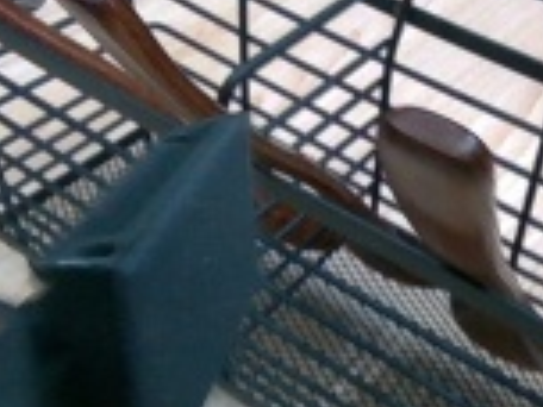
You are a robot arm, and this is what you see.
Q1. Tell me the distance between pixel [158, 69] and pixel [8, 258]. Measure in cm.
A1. 20.9cm.

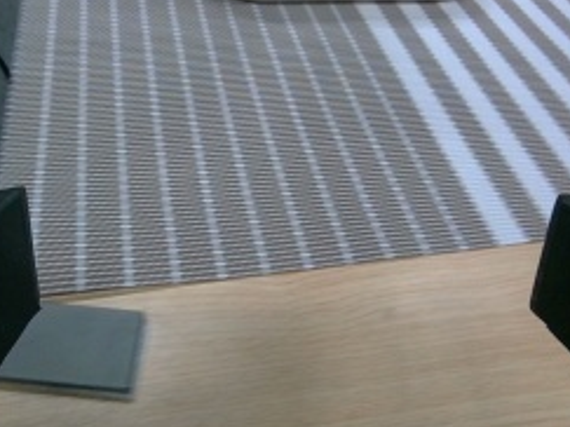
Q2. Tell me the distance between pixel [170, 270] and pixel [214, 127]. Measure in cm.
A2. 6.2cm.

